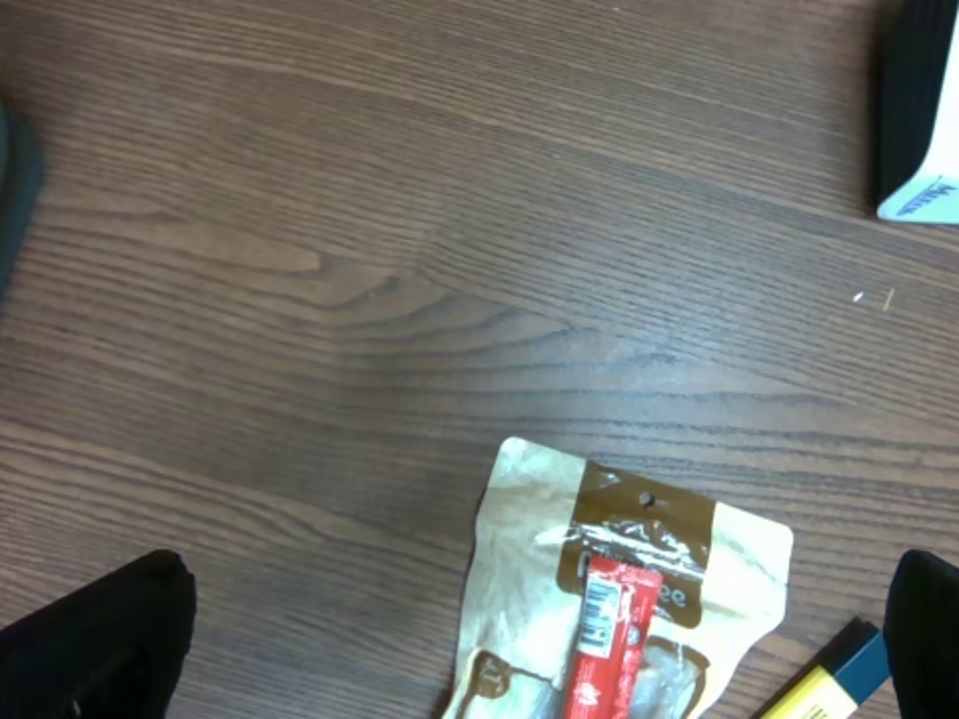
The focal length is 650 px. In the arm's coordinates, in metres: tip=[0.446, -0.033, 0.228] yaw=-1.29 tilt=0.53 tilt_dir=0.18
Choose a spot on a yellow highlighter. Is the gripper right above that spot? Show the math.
Yellow highlighter: at (840, 682)
Spot straight below the gripper: (502, 460)
Error right in the image ≈ 0.165 m
Error up in the image ≈ -0.106 m
Image right, in the arm's axes = (cos(yaw), sin(yaw)) = (cos(-1.29), sin(-1.29)) = (0.277, -0.961)
Image up, in the arm's axes = (-sin(yaw), cos(yaw)) = (0.961, 0.277)
Move = error right × image right + error up × image up = 0.165 × (0.277, -0.961) + (-0.106) × (0.961, 0.277) = (-0.056, -0.188) m
Goal = tip + move = (0.446, -0.033) + (-0.056, -0.188) = (0.390, -0.221) m
Distance to move = √((-0.056)² + (-0.188)²) = 0.196 m
Lined up (within 0.02 m)? 0.196 ≥ 0.02, so no
